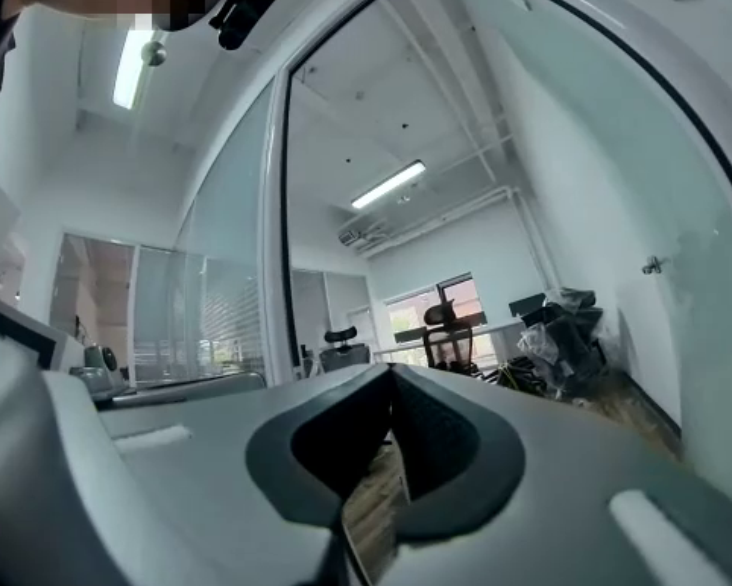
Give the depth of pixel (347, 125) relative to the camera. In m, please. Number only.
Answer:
2.50
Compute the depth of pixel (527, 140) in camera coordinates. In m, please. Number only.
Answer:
1.91
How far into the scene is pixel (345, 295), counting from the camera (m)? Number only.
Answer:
4.64
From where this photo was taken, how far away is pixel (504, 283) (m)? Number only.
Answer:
3.56
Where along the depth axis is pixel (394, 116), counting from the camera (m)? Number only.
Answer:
2.47
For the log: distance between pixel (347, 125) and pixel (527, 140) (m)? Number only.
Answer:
2.30
